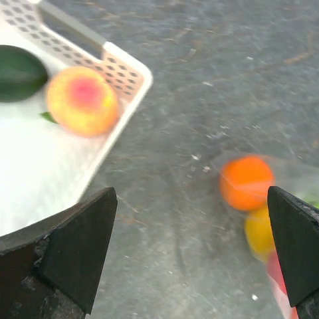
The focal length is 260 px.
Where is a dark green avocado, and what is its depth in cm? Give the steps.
Pixel: (8, 73)
Endpoints: (13, 45), (13, 101)
Apparent size = 101 - 45 = 56 px
True size ≈ 6.0 cm
Depth = focal length × true size / apparent size = 260 × 6.0 / 56 = 27.9 cm
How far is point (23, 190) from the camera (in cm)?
30.3
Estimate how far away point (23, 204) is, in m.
0.300
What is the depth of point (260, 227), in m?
0.350
